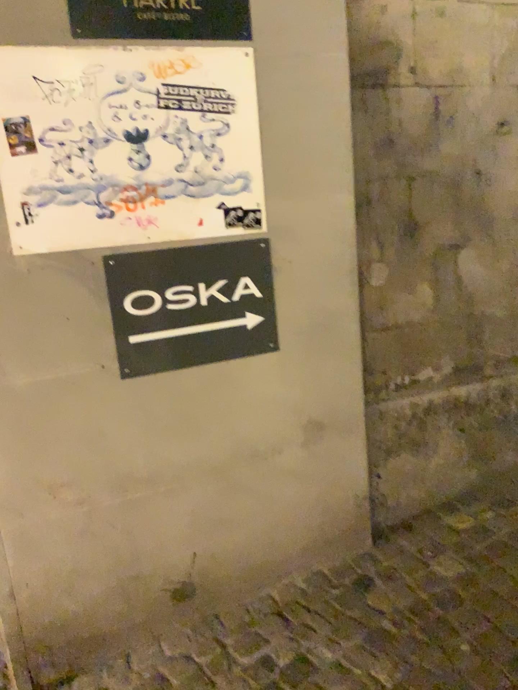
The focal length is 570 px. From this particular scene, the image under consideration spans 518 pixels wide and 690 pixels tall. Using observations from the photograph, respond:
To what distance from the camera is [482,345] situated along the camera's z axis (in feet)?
8.00

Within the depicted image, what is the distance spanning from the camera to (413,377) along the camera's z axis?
2.34 m

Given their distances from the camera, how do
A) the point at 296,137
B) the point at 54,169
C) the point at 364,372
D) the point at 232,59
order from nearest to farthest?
the point at 54,169
the point at 232,59
the point at 296,137
the point at 364,372

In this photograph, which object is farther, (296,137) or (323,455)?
(323,455)

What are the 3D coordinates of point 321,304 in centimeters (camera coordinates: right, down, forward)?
(23, -12, 205)

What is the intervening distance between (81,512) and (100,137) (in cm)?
118

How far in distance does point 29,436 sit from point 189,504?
584 mm

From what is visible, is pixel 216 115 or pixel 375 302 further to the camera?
pixel 375 302

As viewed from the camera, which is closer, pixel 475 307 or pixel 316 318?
pixel 316 318

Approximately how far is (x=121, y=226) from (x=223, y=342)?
0.50m

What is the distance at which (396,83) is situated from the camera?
2.10 m

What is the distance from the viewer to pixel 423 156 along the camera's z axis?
2.19 metres

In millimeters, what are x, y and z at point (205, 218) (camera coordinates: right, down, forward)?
(-170, -383, 1841)

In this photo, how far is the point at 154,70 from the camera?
1704 millimetres

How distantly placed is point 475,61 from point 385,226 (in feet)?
2.35

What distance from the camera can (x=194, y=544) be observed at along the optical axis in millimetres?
2029

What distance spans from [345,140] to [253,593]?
1675 millimetres

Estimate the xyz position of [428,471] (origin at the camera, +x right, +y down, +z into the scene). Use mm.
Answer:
(730, 573, 2443)

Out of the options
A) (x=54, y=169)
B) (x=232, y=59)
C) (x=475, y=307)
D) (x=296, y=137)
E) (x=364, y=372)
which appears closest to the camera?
(x=54, y=169)

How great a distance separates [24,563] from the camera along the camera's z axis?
6.01ft

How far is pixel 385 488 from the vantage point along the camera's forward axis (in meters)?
2.37

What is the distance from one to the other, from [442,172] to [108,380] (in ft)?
4.88

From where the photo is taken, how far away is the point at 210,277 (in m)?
1.88
